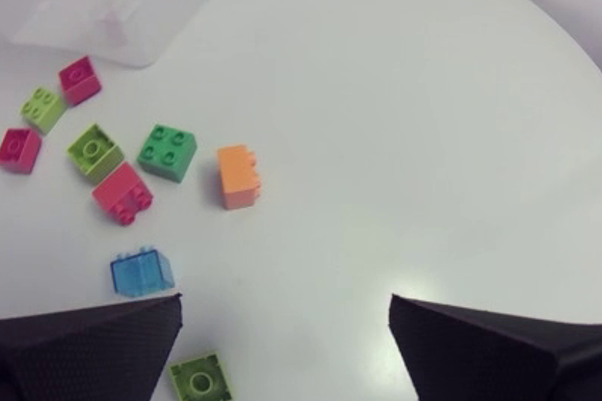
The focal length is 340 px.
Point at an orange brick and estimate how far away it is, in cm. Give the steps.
Pixel: (237, 160)
Endpoints: (235, 145), (243, 206)
Size in pixels = √((243 - 235)² + (206 - 145)²) = 62 px
Real size ≈ 4.0 cm
Distance from the camera = focal length · real size / size in pixels = 340 · 4.0 / 62 = 21.9 cm
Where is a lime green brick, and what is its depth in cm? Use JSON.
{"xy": [94, 151], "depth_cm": 22.3}
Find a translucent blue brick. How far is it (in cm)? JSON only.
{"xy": [141, 270], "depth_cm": 18.6}
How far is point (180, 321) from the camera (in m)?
0.10
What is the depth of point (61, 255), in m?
0.21
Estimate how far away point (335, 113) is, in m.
0.27
